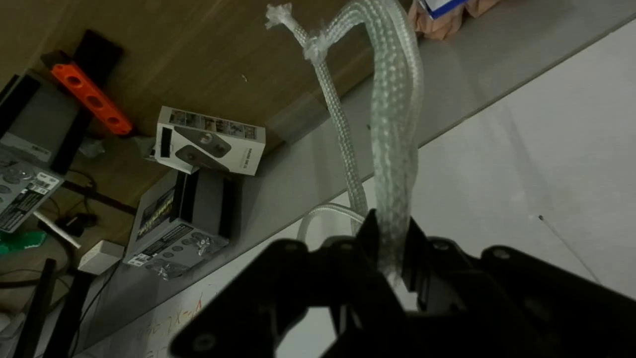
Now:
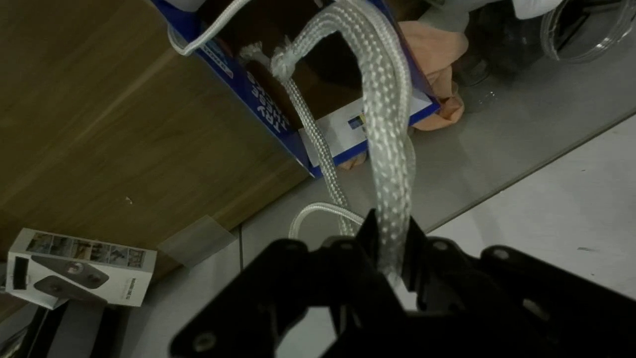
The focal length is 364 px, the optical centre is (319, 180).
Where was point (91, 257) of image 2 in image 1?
[217, 130]
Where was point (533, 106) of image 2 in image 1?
out of view
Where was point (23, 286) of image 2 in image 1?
[167, 154]
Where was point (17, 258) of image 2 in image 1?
[163, 129]
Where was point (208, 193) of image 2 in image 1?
[310, 70]
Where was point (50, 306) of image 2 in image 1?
[188, 171]
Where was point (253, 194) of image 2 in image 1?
[349, 70]
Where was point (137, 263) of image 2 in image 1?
[252, 136]
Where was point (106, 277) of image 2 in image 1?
[229, 147]
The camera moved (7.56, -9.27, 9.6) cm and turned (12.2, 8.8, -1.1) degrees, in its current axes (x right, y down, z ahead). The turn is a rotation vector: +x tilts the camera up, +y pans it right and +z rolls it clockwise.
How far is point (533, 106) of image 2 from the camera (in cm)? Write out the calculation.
Match in image 1: out of view, so can't triangulate
Depth ≈ 54.9 cm
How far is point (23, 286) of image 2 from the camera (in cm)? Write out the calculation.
Match in image 1: (167, 154)
Lens distortion: small
Corrected for the turn = (167, 154) rotated by (-12.2, -8.8, 1.1) degrees = (95, 229)
Parallax in x = 95 − 23 = 72 px
Pixels from centre = 95 − 319 = -224 px
Depth = (focal length × move right − pixels from centre × move ahead) ÷ parallax = (364 × 7.56 − (-224) × 9.6) ÷ 72 = (2751.84 − (-2150.4)) ÷ 72 = 4902.24 ÷ 72 = 68.1 cm
